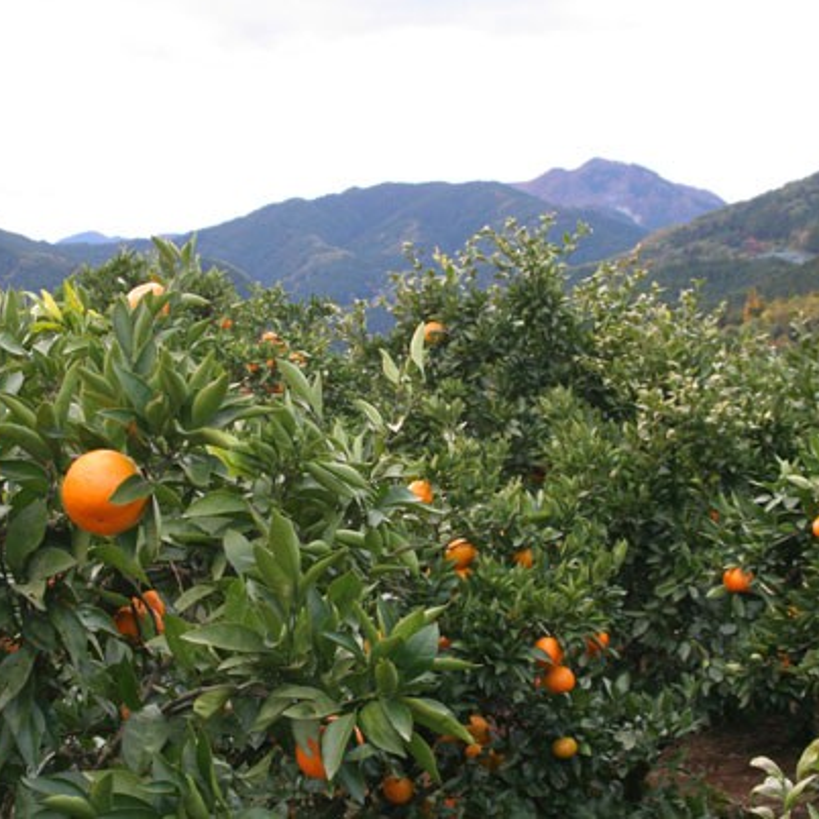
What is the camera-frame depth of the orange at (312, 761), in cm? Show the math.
Opposite edges: (310, 738), (320, 780)
Real size across the line of sight ≈ 7.3 cm
Apparent size = √((320 − 310)² + (780 − 738)²) = 43 px
Focal length ≈ 860 px
Depth = focal length × real size / apparent size = 860 × 7.3 / 43 = 146.0 cm
